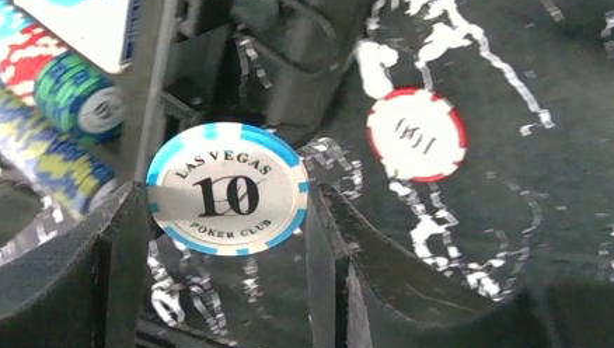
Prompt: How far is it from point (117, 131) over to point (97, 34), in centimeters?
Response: My estimate is 6 centimeters.

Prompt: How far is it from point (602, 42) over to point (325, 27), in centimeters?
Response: My estimate is 9 centimeters.

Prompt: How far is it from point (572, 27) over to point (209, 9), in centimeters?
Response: My estimate is 12 centimeters.

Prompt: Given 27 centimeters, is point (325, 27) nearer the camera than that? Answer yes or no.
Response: yes

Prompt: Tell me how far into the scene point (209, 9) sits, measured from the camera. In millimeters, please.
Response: 215 millimeters.

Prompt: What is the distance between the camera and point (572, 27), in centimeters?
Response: 20 centimeters or so.

